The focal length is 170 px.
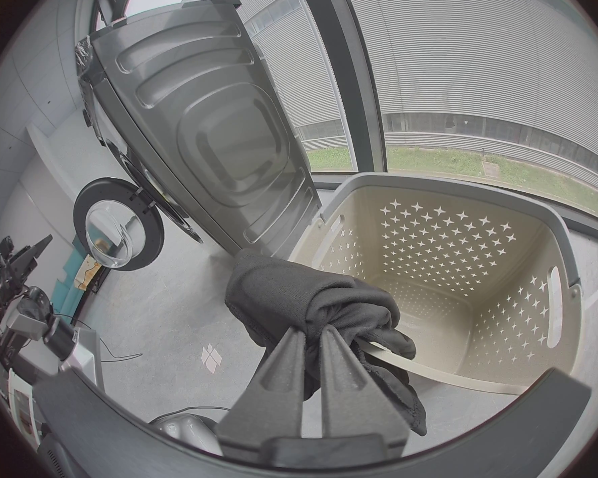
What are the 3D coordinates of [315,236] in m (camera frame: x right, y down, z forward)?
(0.025, -0.004, 0.265)

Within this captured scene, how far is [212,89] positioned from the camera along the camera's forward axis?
0.269m

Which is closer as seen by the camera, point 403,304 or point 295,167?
point 403,304

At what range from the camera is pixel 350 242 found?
357 millimetres

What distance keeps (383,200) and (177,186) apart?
0.389 metres

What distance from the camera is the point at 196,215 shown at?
32.5cm

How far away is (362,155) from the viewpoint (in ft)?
1.846

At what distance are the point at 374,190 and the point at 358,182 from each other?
0.035 metres

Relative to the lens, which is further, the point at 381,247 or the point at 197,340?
the point at 197,340

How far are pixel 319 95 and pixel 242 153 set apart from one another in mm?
453

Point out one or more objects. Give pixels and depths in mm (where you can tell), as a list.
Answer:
- basket [455, 190]: 207 mm
- garment [287, 296]

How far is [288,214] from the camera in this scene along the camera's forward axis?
0.546m

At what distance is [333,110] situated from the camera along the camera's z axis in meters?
0.581

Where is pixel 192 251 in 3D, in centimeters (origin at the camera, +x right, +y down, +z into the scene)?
(-70.2, 8.9, 105.3)

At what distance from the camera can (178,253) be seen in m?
1.123

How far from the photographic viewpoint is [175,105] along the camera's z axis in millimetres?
229

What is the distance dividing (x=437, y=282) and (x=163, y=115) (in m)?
0.717

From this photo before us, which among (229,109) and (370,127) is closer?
(229,109)
